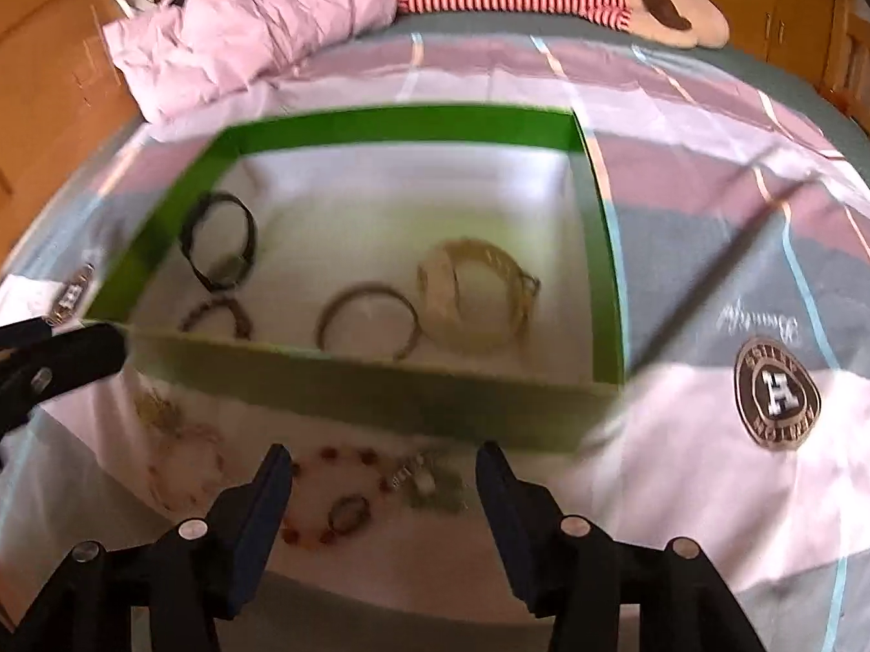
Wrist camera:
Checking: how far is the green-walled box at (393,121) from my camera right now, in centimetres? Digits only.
25.0

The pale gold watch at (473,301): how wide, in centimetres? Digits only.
6.1

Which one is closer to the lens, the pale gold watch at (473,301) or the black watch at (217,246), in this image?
pale gold watch

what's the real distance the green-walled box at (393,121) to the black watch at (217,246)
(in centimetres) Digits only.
17.1

